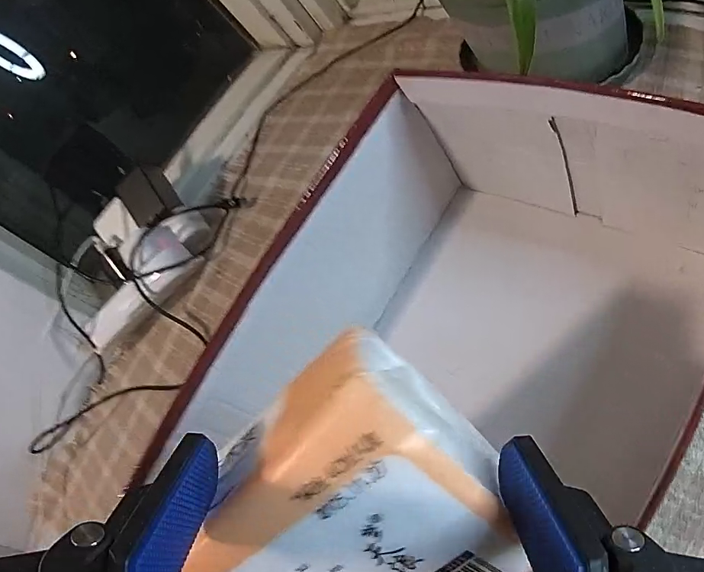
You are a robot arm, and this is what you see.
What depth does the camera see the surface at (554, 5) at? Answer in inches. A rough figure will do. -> 9 in
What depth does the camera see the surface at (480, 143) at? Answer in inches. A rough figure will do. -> 10 in
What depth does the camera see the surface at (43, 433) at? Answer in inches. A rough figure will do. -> 16 in
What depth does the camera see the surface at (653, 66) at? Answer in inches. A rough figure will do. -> 10 in
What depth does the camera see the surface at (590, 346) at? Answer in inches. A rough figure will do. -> 8 in
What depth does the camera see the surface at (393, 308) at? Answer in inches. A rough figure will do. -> 11 in
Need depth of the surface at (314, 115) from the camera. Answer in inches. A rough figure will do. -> 17 in
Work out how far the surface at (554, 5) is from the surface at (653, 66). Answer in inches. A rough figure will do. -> 4 in
